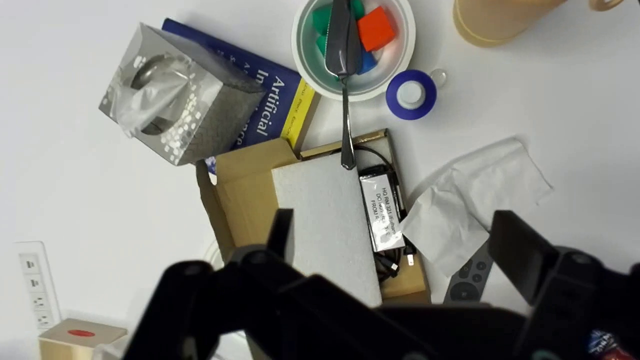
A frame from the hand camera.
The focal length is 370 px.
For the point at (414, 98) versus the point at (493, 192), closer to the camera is the point at (414, 98).
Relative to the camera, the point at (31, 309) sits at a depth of 26.9 in.
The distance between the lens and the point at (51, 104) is 23.5 in.
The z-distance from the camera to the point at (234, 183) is 19.0 in.
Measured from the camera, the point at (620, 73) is 17.6 in away.
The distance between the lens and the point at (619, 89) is 17.7 in.
